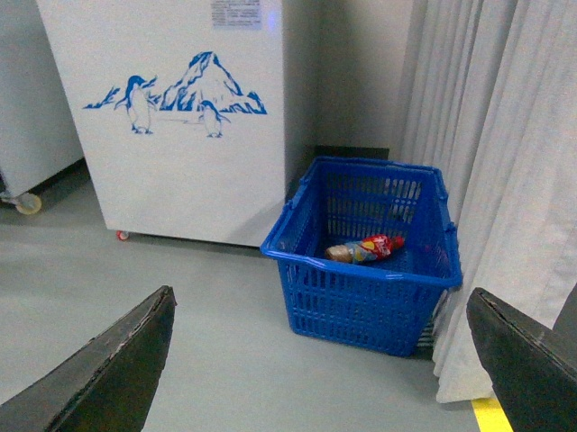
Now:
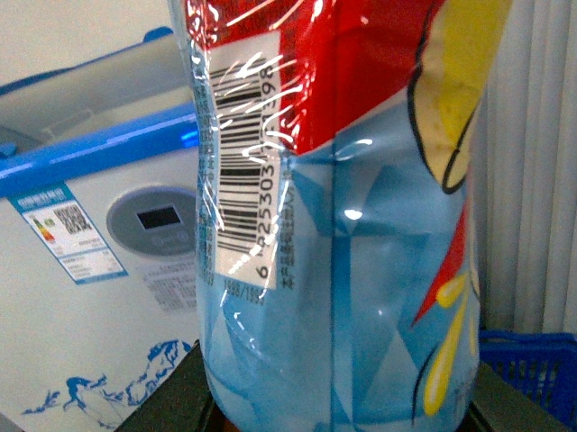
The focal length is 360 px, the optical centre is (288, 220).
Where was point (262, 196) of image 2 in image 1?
out of view
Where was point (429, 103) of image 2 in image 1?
out of view
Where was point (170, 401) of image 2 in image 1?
on the gripper
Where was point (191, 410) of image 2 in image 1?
on the gripper
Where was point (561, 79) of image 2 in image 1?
out of view
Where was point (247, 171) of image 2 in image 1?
out of view
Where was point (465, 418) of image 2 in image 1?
on the gripper
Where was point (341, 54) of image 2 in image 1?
out of view
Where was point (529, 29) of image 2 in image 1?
out of view
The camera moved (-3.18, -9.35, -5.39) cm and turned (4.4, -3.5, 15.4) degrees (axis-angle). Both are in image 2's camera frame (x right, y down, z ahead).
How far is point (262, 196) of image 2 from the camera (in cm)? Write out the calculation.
Same point in image 1: out of view, so can't triangulate
Depth ≈ 6.2 cm
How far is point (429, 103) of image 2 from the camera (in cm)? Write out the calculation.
Same point in image 1: out of view, so can't triangulate
Depth ≈ 5.8 cm
